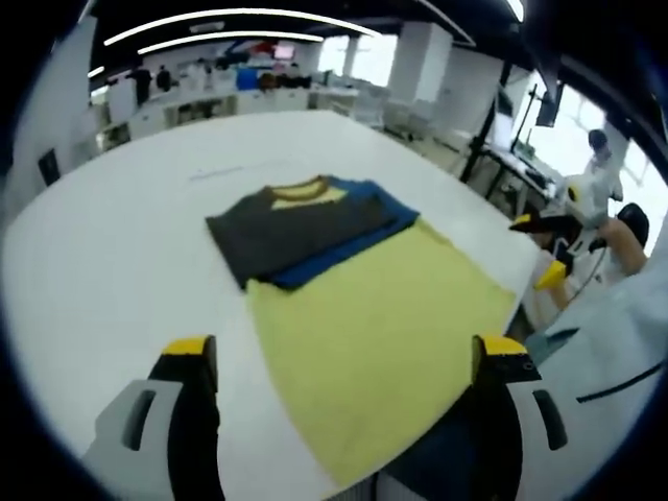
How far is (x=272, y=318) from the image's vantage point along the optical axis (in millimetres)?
221

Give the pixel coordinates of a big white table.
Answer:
(104, 251)

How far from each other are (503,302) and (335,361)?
294 millimetres

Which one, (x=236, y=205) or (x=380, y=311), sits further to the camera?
(x=236, y=205)

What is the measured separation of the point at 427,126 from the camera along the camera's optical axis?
9.424 feet

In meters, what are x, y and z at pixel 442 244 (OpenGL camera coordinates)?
(0.178, 0.000, -0.371)

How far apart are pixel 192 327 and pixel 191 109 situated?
4435 mm

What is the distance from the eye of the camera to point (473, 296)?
29.2 centimetres

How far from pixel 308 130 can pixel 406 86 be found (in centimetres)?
378.3

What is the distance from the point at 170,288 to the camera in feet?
0.69

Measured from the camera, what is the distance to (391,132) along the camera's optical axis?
3659 mm

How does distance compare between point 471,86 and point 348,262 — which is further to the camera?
point 471,86

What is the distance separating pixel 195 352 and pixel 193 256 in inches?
9.34

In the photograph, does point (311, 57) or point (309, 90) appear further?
point (311, 57)

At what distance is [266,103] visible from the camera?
1.85 metres

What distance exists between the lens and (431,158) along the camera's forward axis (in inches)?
128.80

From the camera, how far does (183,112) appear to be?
106.76 inches

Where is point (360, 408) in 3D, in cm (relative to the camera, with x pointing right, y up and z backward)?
(1.7, -15.4, -16.7)
